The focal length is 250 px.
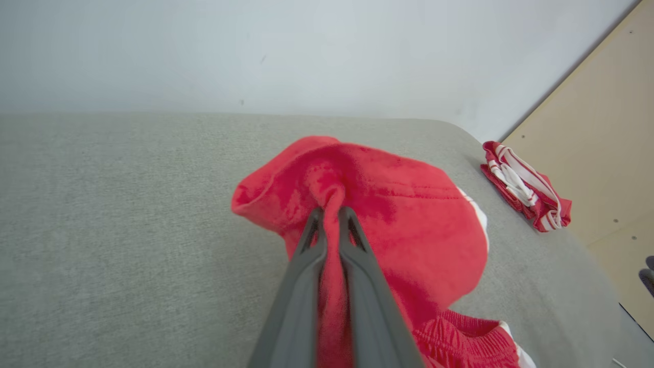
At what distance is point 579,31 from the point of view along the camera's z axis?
0.807 m

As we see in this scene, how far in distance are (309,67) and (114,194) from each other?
1.398 feet

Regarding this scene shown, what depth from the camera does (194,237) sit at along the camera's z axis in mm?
185

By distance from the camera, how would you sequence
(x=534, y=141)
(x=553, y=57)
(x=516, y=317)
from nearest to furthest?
(x=516, y=317) < (x=553, y=57) < (x=534, y=141)

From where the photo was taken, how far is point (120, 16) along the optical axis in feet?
1.091

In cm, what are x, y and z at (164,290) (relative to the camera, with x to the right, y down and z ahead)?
(-10.1, 7.2, 15.6)

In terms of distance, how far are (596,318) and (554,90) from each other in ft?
3.823

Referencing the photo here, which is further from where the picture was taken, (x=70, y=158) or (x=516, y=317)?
(x=516, y=317)

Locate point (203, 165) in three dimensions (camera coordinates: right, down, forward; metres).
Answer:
(-0.114, -0.010, 0.236)

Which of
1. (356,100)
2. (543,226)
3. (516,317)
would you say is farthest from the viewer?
(356,100)

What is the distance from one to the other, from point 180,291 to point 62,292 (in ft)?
0.209

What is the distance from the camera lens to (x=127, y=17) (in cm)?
33.7

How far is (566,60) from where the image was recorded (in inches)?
36.08

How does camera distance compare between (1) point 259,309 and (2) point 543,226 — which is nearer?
(1) point 259,309

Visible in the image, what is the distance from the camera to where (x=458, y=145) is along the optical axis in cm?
48.5

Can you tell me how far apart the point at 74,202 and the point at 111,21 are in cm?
30.3

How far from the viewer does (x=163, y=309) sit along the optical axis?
0.148m

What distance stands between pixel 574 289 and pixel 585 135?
1.018 meters

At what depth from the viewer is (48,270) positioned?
5.59 inches

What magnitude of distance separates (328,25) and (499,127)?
1043 millimetres

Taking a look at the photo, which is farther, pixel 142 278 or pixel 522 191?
pixel 522 191

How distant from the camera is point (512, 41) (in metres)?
0.712

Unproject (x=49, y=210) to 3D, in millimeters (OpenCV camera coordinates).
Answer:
(-191, 24, 166)
